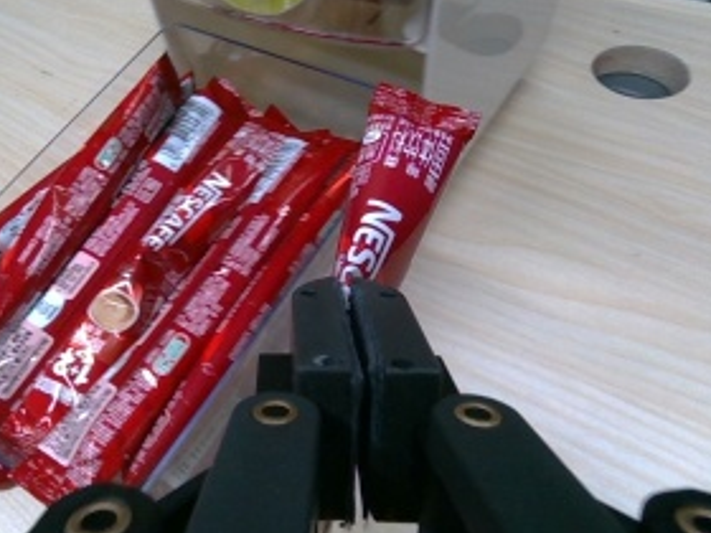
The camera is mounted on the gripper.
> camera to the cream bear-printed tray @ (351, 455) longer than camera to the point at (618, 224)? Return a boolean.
Not in this picture.
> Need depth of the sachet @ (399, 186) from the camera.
12.0 centimetres.
